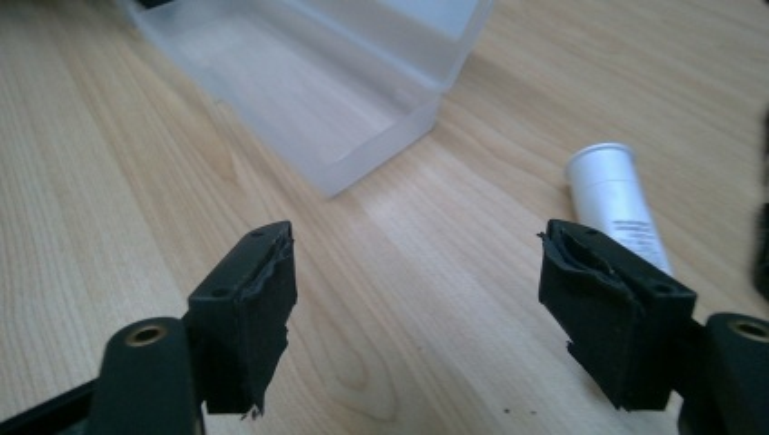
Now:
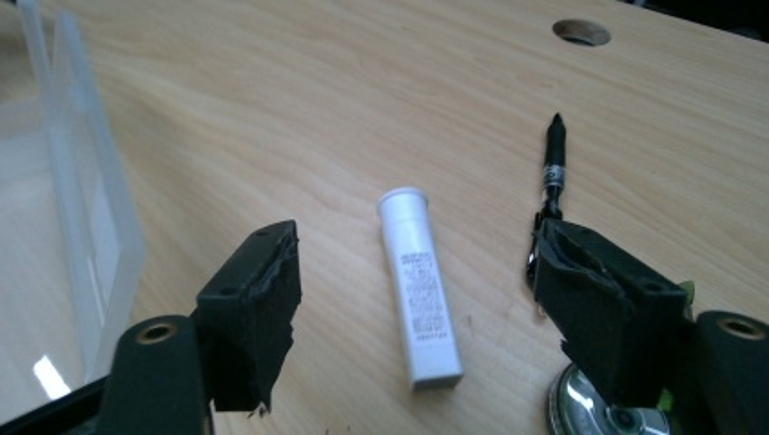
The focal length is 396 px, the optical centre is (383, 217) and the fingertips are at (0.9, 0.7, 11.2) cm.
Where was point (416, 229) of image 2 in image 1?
[626, 191]
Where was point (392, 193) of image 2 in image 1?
[593, 147]
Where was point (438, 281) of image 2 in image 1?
[663, 257]
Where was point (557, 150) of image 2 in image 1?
out of view
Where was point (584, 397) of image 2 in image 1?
out of view
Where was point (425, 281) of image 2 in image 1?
[647, 255]
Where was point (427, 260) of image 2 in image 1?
[646, 230]
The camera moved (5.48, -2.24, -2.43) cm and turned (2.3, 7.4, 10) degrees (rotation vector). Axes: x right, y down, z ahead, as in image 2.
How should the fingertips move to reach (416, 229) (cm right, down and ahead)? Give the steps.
Same point in image 1: (626, 191)
Lens distortion: small
Corrected for the turn = (626, 191) rotated by (-2.3, -7.4, -10) degrees = (554, 173)
Parallax in x = 554 - 416 = 138 px
Pixels from centre = 554 - 383 = 171 px
Depth = (focal length * move right - pixels from centre * move ahead) / parallax = (396 * 5.48 - 171 * (-2.43)) / 138 = (2170.08 - (-415.53)) / 138 = 2585.61 / 138 = 18.7 cm
Right of the camera = (x - centre x) * depth / focal length = (416 - 383) * 18.7 / 396 = 1.6 cm
Down from the camera = (y - centre y) * depth / focal length = (229 - 217) * 18.7 / 396 = 0.6 cm
Offset = (right, down, depth) - fingertips = (1.6, 0.6, 18.7) - (0.9, 0.7, 11.2) = (0.7, -0.1, 7.5) cm
If I closed now, would that point be between the fingertips? no
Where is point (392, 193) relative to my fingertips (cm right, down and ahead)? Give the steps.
Same point in image 1: (593, 147)
Lens distortion: small
Corrected for the turn = (593, 147) rotated by (-2.3, -7.4, -10) degrees = (518, 138)
Parallax in x = 518 - 392 = 126 px
Pixels from centre = 518 - 383 = 135 px
Depth = (focal length * move right - pixels from centre * move ahead) / parallax = (396 * 5.48 - 135 * (-2.43)) / 126 = (2170.08 - (-328.05)) / 126 = 2498.13 / 126 = 19.8 cm
Right of the camera = (x - centre x) * depth / focal length = (392 - 383) * 19.8 / 396 = 0.5 cm
Down from the camera = (y - centre y) * depth / focal length = (193 - 217) * 19.8 / 396 = -1.2 cm
Offset = (right, down, depth) - fingertips = (0.5, -1.2, 19.8) - (0.9, 0.7, 11.2) = (-0.4, -1.9, 8.6) cm
If I closed now, would that point be between the fingertips? no
